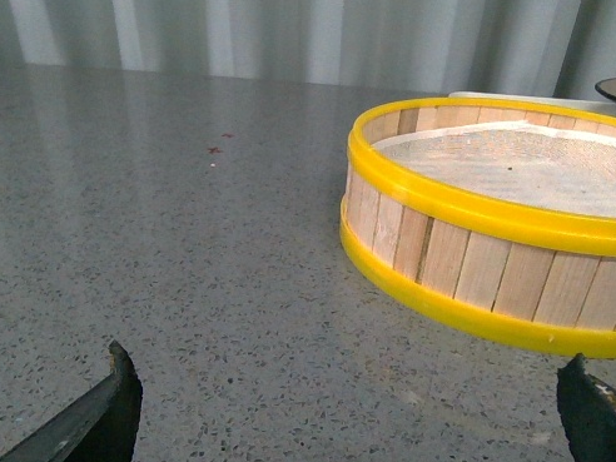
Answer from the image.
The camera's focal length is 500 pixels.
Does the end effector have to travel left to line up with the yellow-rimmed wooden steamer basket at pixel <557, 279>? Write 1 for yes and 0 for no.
0

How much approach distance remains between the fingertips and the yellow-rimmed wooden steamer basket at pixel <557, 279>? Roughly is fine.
roughly 10 cm

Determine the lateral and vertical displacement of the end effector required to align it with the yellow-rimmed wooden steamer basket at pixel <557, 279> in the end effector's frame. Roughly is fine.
right by 10 cm and down by 4 cm

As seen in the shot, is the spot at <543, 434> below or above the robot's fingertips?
below

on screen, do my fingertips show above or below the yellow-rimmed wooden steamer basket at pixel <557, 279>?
below

